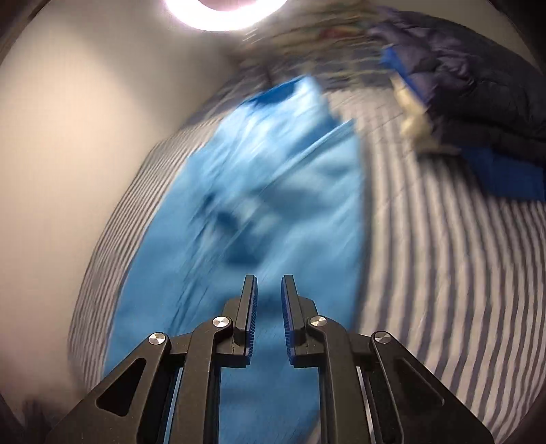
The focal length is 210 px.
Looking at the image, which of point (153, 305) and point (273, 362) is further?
point (153, 305)

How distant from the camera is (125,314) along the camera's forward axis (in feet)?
0.827

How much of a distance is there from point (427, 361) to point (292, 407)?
0.380 ft

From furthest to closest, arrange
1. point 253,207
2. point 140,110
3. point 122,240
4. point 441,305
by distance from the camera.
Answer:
1. point 140,110
2. point 122,240
3. point 253,207
4. point 441,305

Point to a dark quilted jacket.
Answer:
[478,85]

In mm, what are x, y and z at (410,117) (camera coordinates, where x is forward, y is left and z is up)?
(184, -166, 129)

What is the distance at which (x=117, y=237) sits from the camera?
39.2cm

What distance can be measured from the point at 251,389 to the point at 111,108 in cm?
77.0

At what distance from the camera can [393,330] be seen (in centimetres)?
13.6

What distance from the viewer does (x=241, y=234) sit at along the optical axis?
0.240 m

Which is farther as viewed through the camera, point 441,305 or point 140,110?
point 140,110

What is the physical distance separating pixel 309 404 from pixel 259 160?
0.933ft

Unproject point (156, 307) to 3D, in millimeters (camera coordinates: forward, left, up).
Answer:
(239, 145, -104)

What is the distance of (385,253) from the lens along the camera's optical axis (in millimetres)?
173

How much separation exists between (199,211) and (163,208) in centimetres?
10.1

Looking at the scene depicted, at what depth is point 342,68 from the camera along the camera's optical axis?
1.512ft

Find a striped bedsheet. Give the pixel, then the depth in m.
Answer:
(444, 273), 0.137 m

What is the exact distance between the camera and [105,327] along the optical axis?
0.271 m

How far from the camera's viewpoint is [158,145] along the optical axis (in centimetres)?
58.8
